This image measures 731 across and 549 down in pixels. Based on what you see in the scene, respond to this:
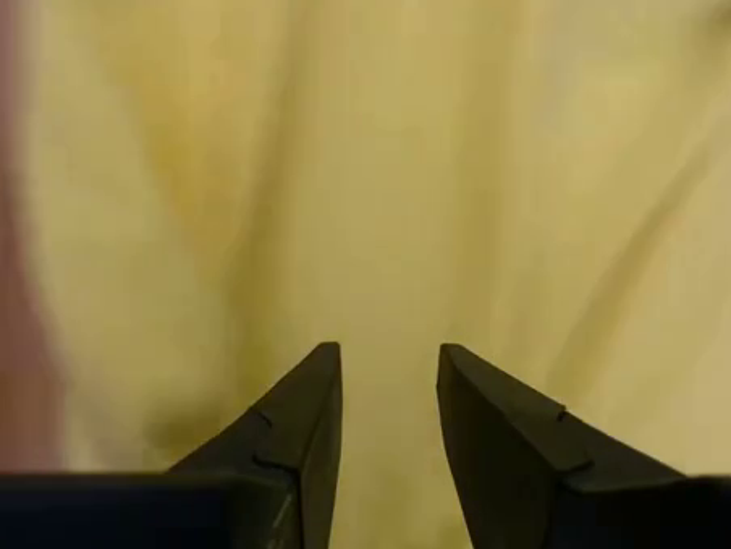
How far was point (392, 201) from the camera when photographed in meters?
0.151

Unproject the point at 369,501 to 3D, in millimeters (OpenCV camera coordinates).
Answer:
(1, 64, 147)

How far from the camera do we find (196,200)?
0.136 metres

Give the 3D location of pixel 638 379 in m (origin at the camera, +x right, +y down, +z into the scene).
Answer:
(0.090, 0.035, 0.175)

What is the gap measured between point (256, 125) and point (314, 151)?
0.017 meters

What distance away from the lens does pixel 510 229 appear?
0.529ft

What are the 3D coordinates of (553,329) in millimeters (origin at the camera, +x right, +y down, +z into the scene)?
(59, 17, 166)

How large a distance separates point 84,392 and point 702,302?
0.195 meters

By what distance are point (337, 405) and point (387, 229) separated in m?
0.075

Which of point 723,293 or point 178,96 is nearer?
point 178,96

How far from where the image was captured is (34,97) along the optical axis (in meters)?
0.124

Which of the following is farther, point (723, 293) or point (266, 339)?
point (723, 293)

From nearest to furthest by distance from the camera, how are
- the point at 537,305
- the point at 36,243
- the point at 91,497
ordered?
the point at 91,497
the point at 36,243
the point at 537,305

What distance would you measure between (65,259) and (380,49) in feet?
0.333

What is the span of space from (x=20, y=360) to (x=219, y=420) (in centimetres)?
5.0

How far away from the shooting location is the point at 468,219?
0.157 metres

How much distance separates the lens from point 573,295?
0.168m

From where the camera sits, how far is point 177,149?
0.134 meters

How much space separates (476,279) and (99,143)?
10.9 centimetres

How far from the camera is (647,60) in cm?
17.6

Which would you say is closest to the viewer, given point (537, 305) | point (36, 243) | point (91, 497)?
point (91, 497)

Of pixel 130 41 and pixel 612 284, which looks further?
pixel 612 284

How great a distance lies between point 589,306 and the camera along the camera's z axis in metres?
0.170
